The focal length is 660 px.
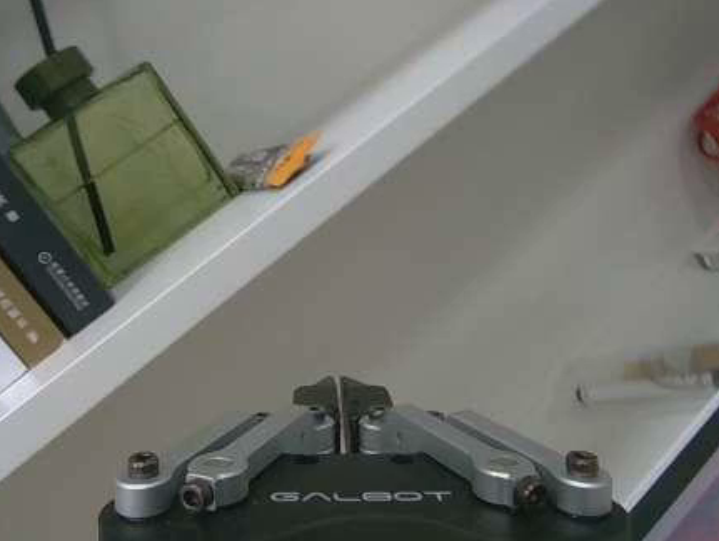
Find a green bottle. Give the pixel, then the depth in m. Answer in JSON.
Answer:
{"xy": [122, 162], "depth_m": 0.344}

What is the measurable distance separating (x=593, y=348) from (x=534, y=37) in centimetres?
35.7

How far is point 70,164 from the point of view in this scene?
0.332 metres

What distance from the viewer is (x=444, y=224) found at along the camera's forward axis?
22.75 inches

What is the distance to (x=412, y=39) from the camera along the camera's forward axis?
21.68 inches

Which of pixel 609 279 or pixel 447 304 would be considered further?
pixel 609 279

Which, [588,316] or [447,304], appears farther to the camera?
[588,316]

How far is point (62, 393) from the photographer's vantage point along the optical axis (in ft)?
0.796

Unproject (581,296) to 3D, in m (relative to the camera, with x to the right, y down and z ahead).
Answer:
(0.206, 0.024, 0.633)

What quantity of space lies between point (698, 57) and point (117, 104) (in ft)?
1.950

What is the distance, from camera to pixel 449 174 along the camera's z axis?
57.6 centimetres

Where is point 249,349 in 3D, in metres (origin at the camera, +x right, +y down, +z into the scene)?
(-0.087, 0.062, 0.511)

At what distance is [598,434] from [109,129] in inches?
17.58

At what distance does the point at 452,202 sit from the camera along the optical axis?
580 mm

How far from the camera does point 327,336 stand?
1.762 ft

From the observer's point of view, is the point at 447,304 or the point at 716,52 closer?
the point at 447,304

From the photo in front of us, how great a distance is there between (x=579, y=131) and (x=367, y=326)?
27.7cm

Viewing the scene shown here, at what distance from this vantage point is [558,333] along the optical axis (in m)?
0.621
